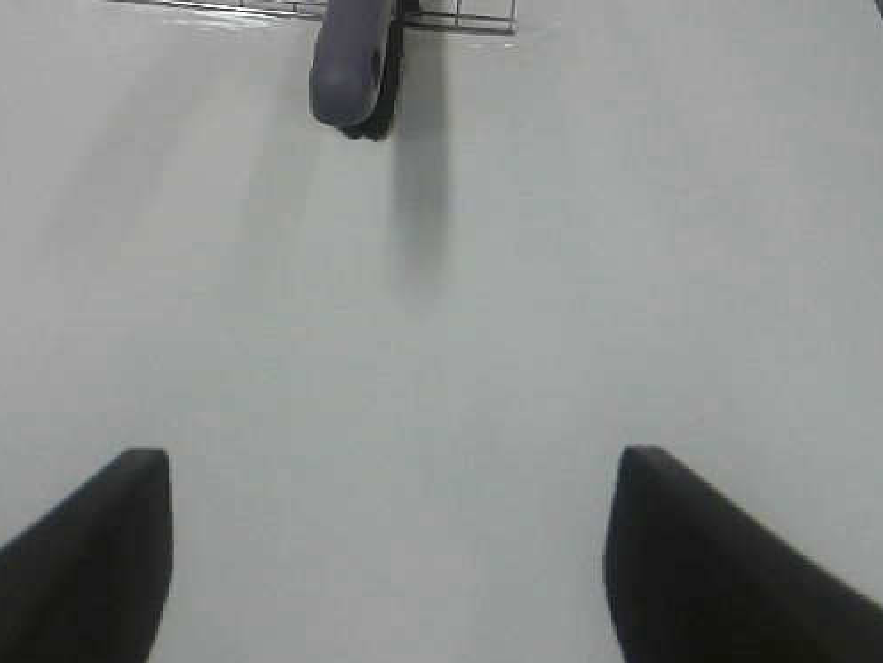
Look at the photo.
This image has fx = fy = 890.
[request] how far left-right is the handle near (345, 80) relative to the hand
[m]
[reply] Left by 0.013 m
[request] How much farther forward along the gripper's axis is the handle than the fingertips (m)?
[reply] 0.250 m
[request] Gripper-frame vertical error to the handle (m)?
[reply] Up by 0.022 m
